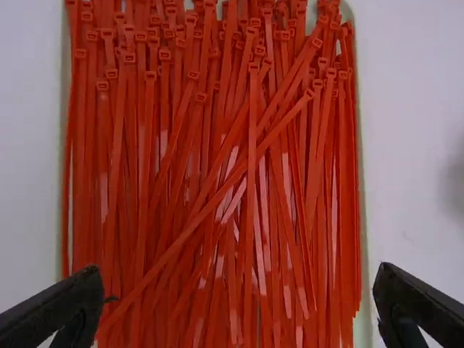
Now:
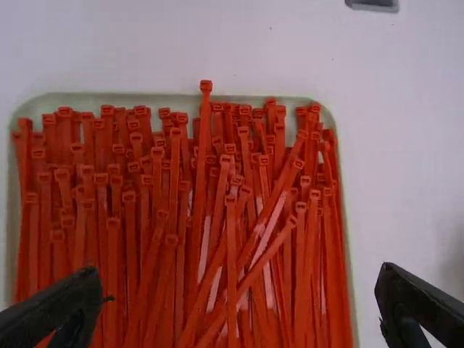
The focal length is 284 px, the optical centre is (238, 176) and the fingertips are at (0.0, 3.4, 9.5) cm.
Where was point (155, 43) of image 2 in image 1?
out of view
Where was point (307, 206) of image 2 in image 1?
[324, 84]
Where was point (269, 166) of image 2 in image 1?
[290, 44]
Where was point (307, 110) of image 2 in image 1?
[328, 2]
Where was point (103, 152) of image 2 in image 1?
[141, 22]
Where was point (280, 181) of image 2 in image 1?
[300, 58]
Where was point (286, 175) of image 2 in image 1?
[305, 52]
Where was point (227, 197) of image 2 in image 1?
[250, 64]
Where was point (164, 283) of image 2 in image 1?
[192, 135]
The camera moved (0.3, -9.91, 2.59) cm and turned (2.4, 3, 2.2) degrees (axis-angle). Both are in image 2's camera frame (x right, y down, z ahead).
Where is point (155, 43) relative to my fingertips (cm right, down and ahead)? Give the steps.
Same point in image 1: out of view, so can't triangulate
Depth ≈ 24.3 cm
Right of the camera ≈ -7.2 cm
Down from the camera ≈ -11.6 cm
Offset = (right, down, depth) − fingertips = (-7.2, -11.6, 24.3) − (0.0, 3.4, 9.5) = (-7.2, -15.0, 14.8) cm
Between the fingers? no
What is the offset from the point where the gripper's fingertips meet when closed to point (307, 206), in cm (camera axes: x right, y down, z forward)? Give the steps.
Same point in image 1: (324, 84)
Lens distortion: small
Corrected for the turn = (324, 84) rotated by (-2.4, -3, -2.2) degrees = (304, 95)
Parallax in y = 95 − 206 = -111 px
Pixels from centre = 95 − 176 = -81 px
Depth = (focal length × move down − pixels from centre × move ahead) ÷ parallax = (284 × (-9.91) − (-81) × 2.59) ÷ (-111) = (-2814.44 − (-209.79)) ÷ (-111) = -2604.65 ÷ (-111) = 23.5 cm
Right of the camera = (x − centre x) × depth ÷ focal length = (307 − 238) × 23.5 ÷ 284 = 5.7 cm
Down from the camera = (y − centre y) × depth ÷ focal length = (206 − 176) × 23.5 ÷ 284 = 2.5 cm
Offset = (right, down, depth) − fingertips = (5.7, 2.5, 23.5) − (0.0, 3.4, 9.5) = (5.7, -0.9, 14.0) cm
Between the fingers? no
